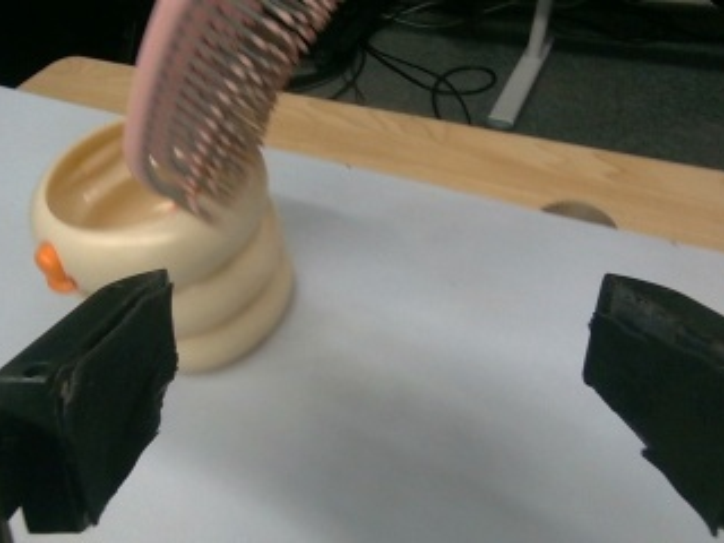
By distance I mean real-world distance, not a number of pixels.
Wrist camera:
d(point [109, 93], point [630, 363]) ... 51.1cm
point [399, 66] z distance from camera ... 162.0cm
point [630, 363]-to-point [50, 50] depth gap ... 101.0cm
range to point [526, 288] ... 27.0cm
point [682, 57] depth value ... 155.5cm
point [136, 154] depth (from camera) ... 15.1cm
range to point [109, 93] ... 46.0cm
estimated 3D distance, point [399, 66] to point [526, 288] ... 151.2cm
